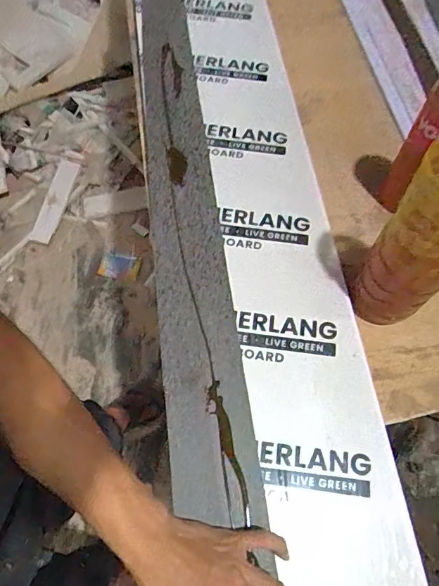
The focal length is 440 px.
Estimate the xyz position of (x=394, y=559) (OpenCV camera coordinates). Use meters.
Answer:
(0.167, 0.255, 0.416)

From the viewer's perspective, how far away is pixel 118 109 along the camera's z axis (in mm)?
1595

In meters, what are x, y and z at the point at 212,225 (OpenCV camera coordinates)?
(-0.010, -0.086, 0.561)

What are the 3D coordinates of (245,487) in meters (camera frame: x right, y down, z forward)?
(0.026, 0.196, 0.438)

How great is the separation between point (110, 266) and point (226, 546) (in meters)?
1.17

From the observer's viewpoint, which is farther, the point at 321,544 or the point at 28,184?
the point at 28,184

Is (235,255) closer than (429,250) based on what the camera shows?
No

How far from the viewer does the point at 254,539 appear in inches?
15.65

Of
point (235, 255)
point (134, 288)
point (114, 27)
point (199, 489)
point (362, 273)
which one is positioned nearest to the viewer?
point (199, 489)

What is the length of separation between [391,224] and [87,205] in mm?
1299

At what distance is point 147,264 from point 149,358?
310mm

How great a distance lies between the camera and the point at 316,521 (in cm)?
42.9

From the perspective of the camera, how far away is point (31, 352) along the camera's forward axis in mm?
355

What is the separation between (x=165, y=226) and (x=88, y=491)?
1.033ft

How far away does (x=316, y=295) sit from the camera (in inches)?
20.68

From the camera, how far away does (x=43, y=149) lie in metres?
1.54

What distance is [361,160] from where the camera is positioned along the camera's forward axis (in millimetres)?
659

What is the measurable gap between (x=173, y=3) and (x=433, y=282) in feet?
2.07

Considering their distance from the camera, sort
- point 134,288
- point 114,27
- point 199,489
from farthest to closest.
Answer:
1. point 114,27
2. point 134,288
3. point 199,489

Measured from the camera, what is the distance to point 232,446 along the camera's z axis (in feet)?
1.48

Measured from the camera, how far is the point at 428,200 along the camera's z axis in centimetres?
35.9

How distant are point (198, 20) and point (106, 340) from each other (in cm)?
91.7

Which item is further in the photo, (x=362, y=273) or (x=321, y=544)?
(x=362, y=273)
